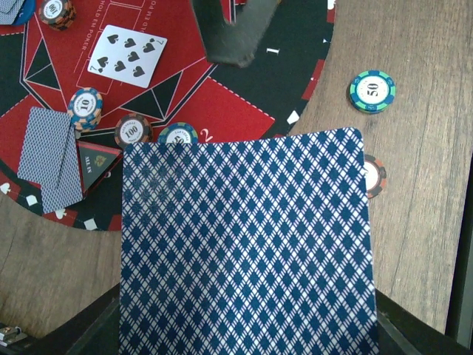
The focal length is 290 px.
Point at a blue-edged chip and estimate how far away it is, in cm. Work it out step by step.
Pixel: (177, 133)
Endpoints: (160, 132), (196, 132)
Apparent size = 196 - 160 = 36 px
Real size ~ 3.8 cm
Distance from the camera = focal length * real size / apparent size = 290 * 3.8 / 36 = 30.6 cm
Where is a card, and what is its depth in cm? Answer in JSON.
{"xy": [247, 244], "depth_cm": 6.9}
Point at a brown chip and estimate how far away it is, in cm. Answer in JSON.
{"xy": [378, 177], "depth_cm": 25.3}
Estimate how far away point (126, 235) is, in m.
0.071
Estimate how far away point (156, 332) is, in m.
0.068
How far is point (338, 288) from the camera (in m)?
0.063
